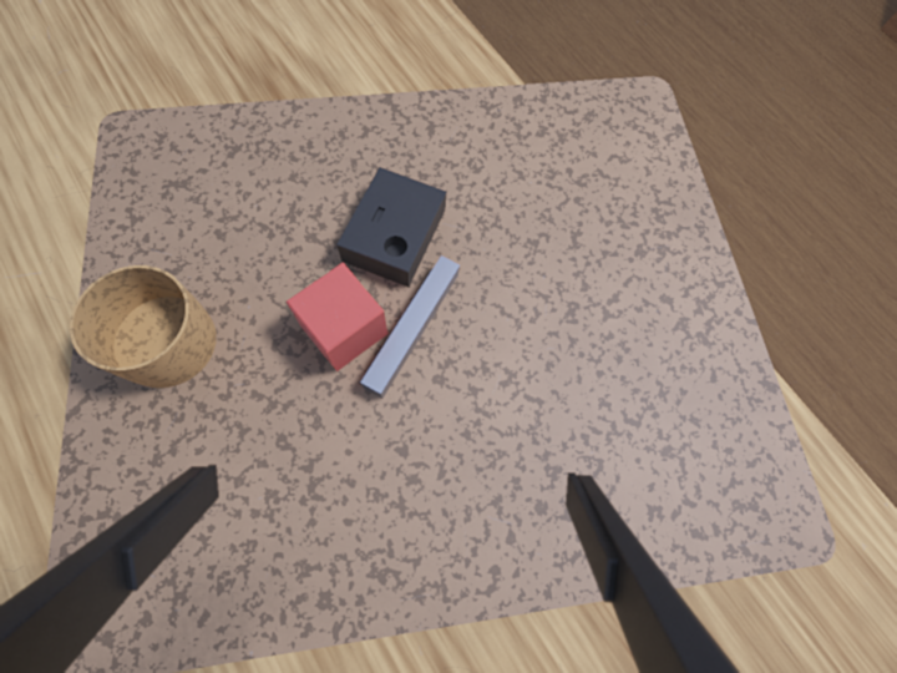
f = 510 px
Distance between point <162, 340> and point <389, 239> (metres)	0.15 m
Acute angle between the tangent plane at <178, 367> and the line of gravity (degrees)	2 deg
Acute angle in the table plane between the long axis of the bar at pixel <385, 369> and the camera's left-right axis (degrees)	61 deg
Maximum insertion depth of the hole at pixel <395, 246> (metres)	0.01 m
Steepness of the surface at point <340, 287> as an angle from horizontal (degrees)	0 deg
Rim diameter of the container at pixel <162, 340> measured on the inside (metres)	0.06 m
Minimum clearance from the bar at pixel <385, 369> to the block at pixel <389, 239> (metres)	0.01 m
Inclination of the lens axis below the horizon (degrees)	70 deg
